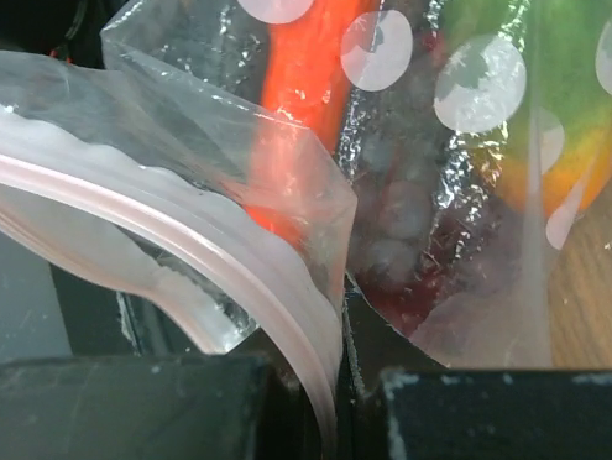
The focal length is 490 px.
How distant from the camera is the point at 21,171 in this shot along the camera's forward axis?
70 mm

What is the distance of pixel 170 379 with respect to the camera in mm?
34

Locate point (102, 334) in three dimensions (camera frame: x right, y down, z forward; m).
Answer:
(-0.124, 0.064, 0.305)

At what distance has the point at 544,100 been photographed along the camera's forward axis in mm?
129

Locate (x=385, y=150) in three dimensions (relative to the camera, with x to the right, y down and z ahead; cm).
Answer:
(2.3, -2.3, 13.8)

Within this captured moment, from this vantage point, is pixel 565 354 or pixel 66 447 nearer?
pixel 66 447

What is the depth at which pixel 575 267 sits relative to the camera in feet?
0.69

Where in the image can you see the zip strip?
(165, 228)

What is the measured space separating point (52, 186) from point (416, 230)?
9.4cm

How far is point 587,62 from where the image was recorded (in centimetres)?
12.9

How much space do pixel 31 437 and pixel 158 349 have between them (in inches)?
10.75

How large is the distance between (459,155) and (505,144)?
0.01 metres

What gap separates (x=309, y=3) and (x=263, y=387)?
0.412ft

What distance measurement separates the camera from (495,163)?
5.16 inches

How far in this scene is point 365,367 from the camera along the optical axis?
0.07 m

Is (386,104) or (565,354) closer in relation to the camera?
(386,104)

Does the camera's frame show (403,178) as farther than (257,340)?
Yes

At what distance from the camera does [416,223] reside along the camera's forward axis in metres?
0.14
